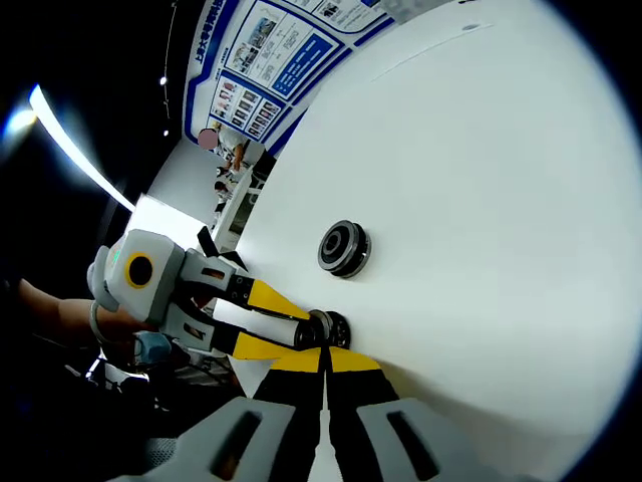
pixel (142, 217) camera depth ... 2.814 meters
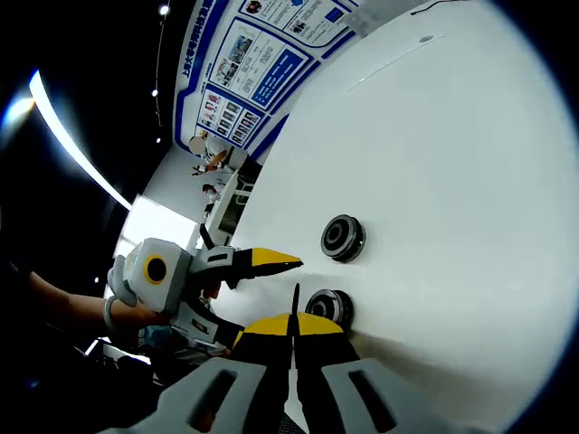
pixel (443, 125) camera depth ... 0.123 meters
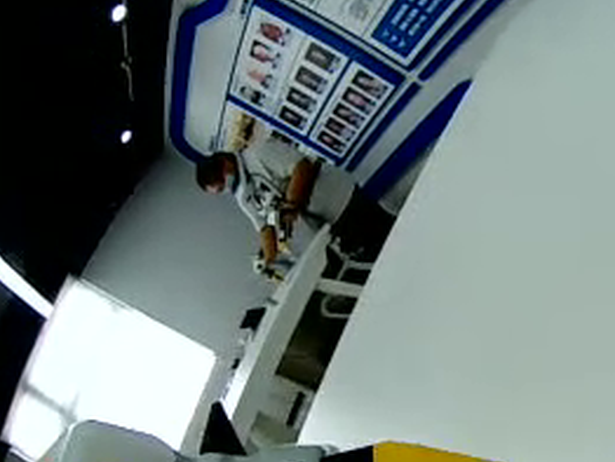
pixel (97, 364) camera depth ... 3.778 meters
